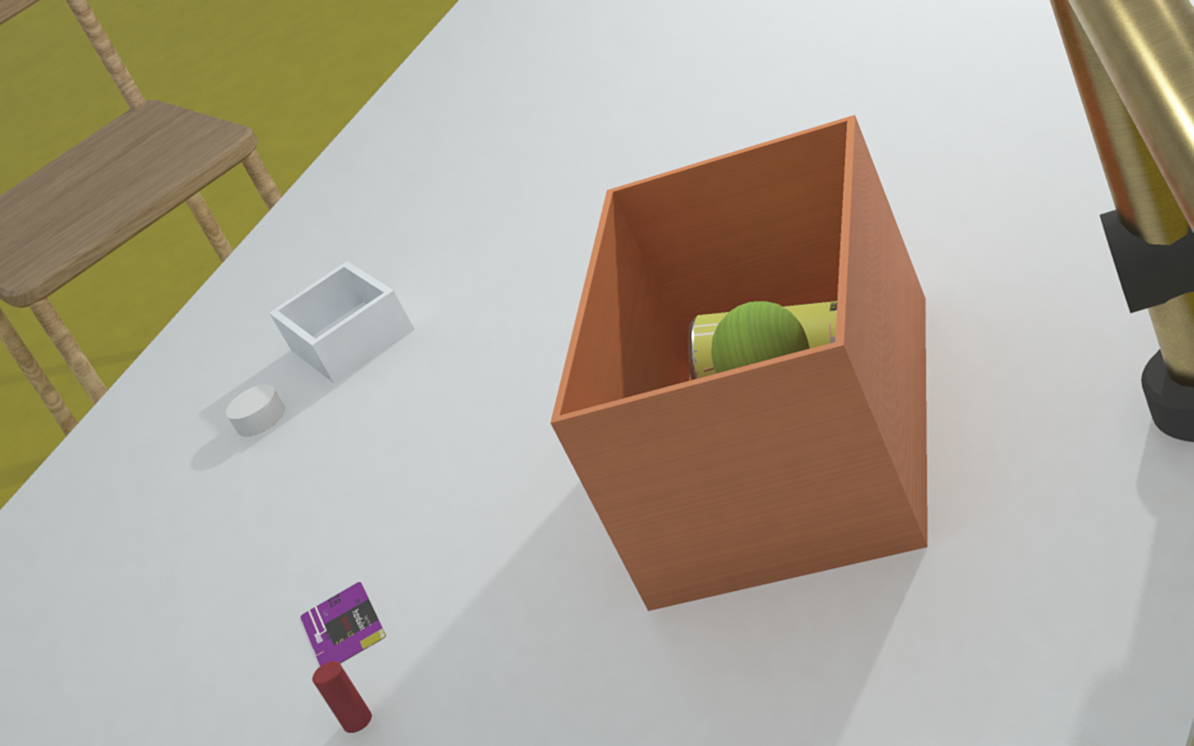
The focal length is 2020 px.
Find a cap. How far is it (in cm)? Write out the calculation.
Pixel: (256, 410)
Endpoints: (232, 425), (278, 396)
Size in the image = sqrt((278 - 232)^2 + (425 - 396)^2) = 54 px
Real size ≈ 4.9 cm
Depth = focal length * real size / size in the image = 2020 * 4.9 / 54 = 183.3 cm
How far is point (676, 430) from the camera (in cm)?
130.1
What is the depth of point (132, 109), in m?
3.285
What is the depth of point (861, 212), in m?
1.414
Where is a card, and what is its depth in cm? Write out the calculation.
Pixel: (342, 626)
Endpoints: (311, 644), (373, 609)
Size in the image = sqrt((373 - 311)^2 + (644 - 609)^2) = 71 px
Real size ≈ 5.3 cm
Depth = focal length * real size / size in the image = 2020 * 5.3 / 71 = 150.8 cm
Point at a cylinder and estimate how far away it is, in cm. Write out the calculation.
Pixel: (341, 697)
Endpoints: (322, 666), (362, 728)
Size in the image = sqrt((362 - 322)^2 + (728 - 666)^2) = 74 px
Real size ≈ 5.4 cm
Depth = focal length * real size / size in the image = 2020 * 5.4 / 74 = 147.4 cm
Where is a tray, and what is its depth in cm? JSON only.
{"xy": [349, 334], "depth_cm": 184.5}
